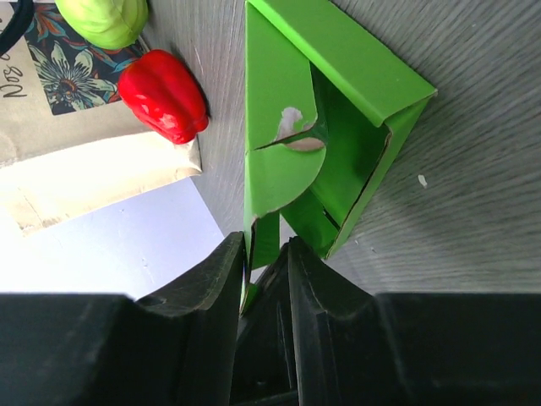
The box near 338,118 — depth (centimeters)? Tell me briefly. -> 12.9 cm, roughly.
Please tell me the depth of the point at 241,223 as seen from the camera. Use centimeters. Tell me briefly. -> 47.1 cm.
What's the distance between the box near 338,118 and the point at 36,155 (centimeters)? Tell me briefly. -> It comes to 37.2 cm.
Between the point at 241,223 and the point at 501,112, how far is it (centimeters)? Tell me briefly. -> About 39.7 cm, straight-line.
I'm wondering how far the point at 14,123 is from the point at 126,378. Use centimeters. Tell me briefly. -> approx 43.0 cm
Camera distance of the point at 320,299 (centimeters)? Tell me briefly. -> 7.7 cm, roughly.
